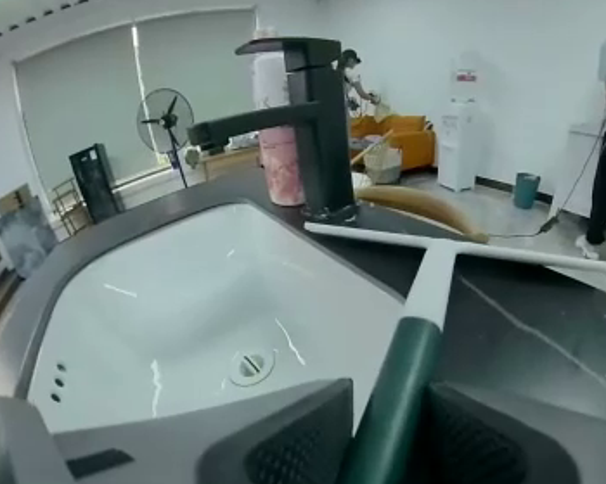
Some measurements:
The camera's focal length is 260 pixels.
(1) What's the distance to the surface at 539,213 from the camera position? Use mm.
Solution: 1531 millimeters
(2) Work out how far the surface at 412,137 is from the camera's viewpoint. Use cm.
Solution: 249.7 centimeters
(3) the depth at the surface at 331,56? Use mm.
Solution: 234 millimeters
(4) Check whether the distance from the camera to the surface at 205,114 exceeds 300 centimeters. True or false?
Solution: True
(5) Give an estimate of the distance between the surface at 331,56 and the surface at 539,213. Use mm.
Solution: 2263 millimeters
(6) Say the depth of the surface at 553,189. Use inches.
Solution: 61.6 inches
